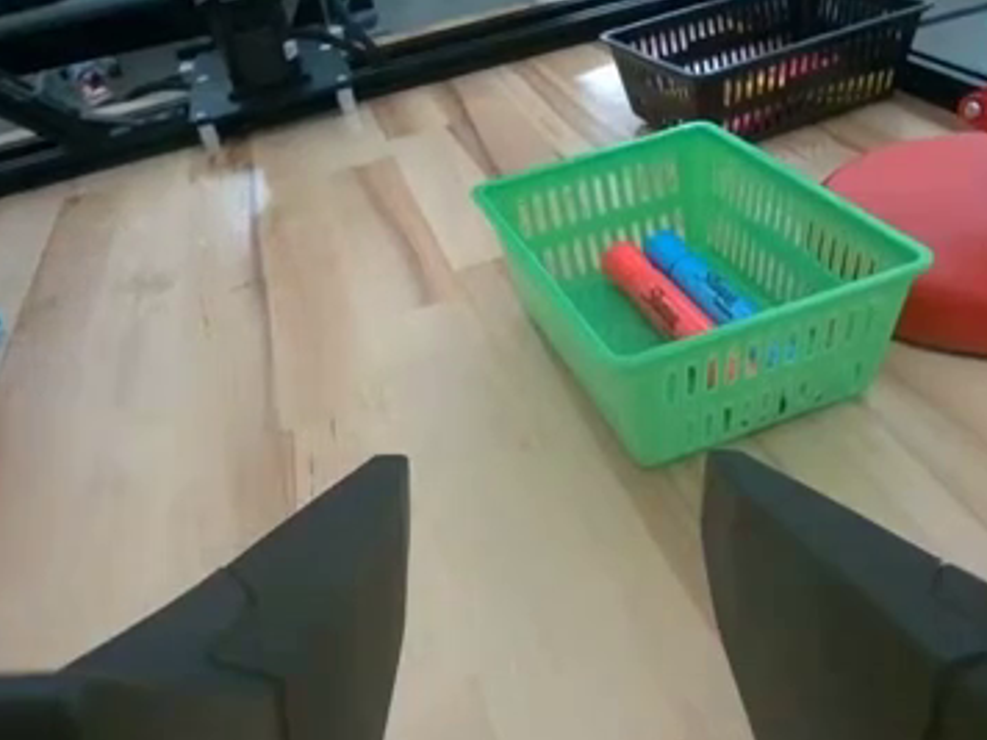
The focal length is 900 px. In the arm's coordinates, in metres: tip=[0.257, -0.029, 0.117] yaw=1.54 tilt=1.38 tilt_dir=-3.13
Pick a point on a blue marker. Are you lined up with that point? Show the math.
Blue marker: at (672, 259)
Spot straight below the gripper: below the picture
Gap right in the picture ≈ 0.052 m
Gap up in the picture ≈ 0.260 m
Picture right, in the arm's axes = (cos(yaw), sin(yaw)) = (cos(1.54), sin(1.54)) = (0.031, 1.000)
Picture up, in the arm's axes = (-sin(yaw), cos(yaw)) = (-1.000, 0.031)
Move = gap right × picture right + gap up × picture up = 0.052 × (0.031, 1.000) + 0.260 × (-1.000, 0.031) = (-0.258, 0.060) m
Target = tip + move = (0.257, -0.029) + (-0.258, 0.060) = (-0.001, 0.031) m
Length of the move = √((-0.258)² + 0.060²) = 0.265 m
Lined up (within 0.02 m)? 0.265 ≥ 0.02, so no
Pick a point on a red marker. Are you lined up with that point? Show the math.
Red marker: at (672, 314)
Spot straight below the gripper: below the picture
Gap right in the picture ≈ 0.044 m
Gap up in the picture ≈ 0.216 m
Picture right, in the arm's axes = (cos(yaw), sin(yaw)) = (cos(1.54), sin(1.54)) = (0.031, 1.000)
Picture up, in the arm's axes = (-sin(yaw), cos(yaw)) = (-1.000, 0.031)
Move = gap right × picture right + gap up × picture up = 0.044 × (0.031, 1.000) + 0.216 × (-1.000, 0.031) = (-0.215, 0.051) m
Target = tip + move = (0.257, -0.029) + (-0.215, 0.051) = (0.042, 0.022) m
Length of the move = √((-0.215)² + 0.051²) = 0.221 m
Lined up (within 0.02 m)? 0.221 ≥ 0.02, so no
